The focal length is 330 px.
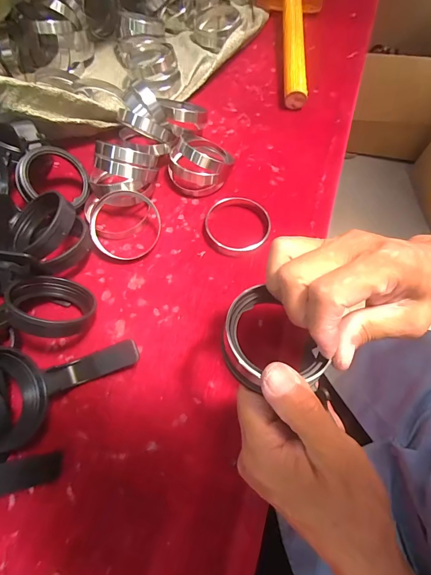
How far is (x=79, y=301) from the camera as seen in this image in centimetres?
32.1

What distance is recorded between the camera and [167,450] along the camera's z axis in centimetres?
27.2

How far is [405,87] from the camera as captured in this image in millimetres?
1169

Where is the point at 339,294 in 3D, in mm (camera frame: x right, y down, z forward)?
(66, 4, 175)

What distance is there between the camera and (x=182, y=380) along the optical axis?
0.296 m

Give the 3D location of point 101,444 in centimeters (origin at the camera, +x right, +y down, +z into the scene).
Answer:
(-9.5, 13.0, 27.4)

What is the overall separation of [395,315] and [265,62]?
18.84 inches

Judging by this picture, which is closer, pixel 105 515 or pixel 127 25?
pixel 105 515

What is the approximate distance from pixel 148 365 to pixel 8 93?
12.63 inches

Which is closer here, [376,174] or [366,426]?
[366,426]

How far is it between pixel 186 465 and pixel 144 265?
0.194 meters

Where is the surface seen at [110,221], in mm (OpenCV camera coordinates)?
(-119, -76, 376)

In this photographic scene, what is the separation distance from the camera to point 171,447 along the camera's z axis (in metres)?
0.274

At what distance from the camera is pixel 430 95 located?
1.168 m

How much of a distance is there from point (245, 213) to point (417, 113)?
125.4 centimetres

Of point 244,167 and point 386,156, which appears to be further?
point 386,156

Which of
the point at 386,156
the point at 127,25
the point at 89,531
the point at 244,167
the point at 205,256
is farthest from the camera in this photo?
the point at 386,156

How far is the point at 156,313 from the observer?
325mm

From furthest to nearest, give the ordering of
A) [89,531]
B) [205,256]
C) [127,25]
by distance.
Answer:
[127,25] > [205,256] > [89,531]

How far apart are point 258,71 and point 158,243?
0.338m

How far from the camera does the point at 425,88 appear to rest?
1.152 metres

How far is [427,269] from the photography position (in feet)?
0.619

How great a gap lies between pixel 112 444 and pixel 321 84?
53.5 cm
